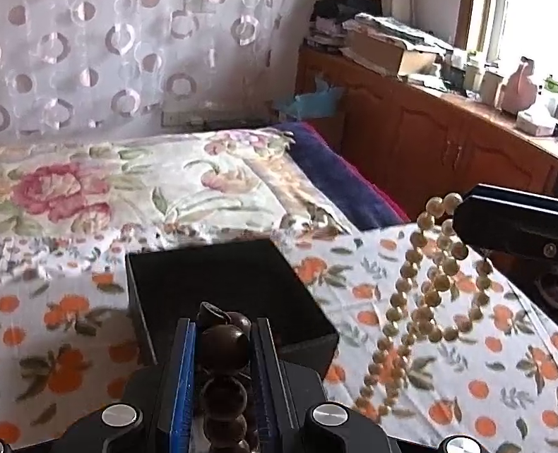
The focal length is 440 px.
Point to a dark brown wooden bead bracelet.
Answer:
(226, 420)

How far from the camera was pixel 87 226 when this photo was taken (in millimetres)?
919

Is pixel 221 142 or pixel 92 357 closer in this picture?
pixel 92 357

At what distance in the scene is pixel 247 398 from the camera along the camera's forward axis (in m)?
0.12

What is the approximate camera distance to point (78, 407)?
0.26 meters

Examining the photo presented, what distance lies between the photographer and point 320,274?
17.34 inches

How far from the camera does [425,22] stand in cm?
196.2

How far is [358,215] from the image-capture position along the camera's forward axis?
1136 millimetres

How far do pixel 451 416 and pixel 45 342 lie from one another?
33.0 cm

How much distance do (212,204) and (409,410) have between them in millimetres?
826

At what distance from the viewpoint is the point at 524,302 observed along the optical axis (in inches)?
17.55

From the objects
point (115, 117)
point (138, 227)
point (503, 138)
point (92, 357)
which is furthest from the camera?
point (115, 117)

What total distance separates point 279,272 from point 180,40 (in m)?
1.88

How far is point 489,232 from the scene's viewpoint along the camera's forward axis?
0.471ft

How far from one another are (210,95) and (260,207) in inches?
49.11

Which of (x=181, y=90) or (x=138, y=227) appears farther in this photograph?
(x=181, y=90)

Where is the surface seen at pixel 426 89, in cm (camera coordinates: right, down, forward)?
(60.8, -54.9, 163.5)

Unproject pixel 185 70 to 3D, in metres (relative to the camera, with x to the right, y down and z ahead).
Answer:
(-0.448, -0.774, 2.012)
